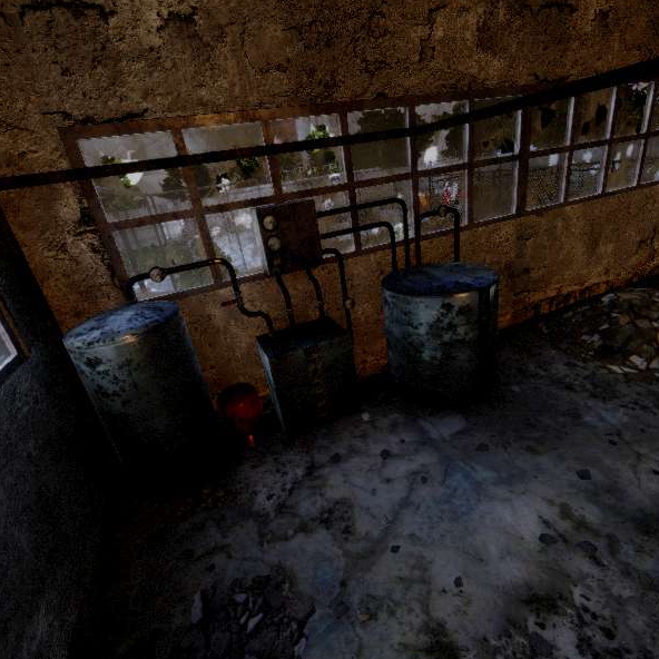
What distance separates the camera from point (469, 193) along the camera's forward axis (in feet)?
23.5

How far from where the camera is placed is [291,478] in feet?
17.7

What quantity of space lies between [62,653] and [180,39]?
6.99 metres

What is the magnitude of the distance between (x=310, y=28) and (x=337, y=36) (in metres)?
0.44

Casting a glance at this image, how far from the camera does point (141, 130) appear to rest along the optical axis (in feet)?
16.1

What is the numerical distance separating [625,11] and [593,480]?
360 inches

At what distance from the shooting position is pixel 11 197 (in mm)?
4591

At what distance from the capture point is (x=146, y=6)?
4471 mm

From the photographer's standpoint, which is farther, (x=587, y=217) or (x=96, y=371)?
(x=587, y=217)

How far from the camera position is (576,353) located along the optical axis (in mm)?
7253

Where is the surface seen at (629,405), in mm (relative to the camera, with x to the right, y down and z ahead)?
(4848, 1232, 5695)

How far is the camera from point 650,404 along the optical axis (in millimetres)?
5648

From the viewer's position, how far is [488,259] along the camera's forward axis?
7876 mm

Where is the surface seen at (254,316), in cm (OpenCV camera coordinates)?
(-123, -21, 588)

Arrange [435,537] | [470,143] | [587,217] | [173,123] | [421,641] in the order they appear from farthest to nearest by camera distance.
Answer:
[587,217] → [470,143] → [173,123] → [435,537] → [421,641]

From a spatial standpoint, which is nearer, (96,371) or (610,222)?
(96,371)

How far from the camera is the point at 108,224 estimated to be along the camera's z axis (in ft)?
16.7

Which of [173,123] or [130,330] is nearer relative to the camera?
[130,330]

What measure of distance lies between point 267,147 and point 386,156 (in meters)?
34.2

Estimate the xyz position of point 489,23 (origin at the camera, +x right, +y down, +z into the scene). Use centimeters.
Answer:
(279, -533, 616)

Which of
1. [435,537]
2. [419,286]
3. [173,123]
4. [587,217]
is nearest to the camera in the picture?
[435,537]

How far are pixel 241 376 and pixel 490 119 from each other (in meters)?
29.4

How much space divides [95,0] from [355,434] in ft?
22.4
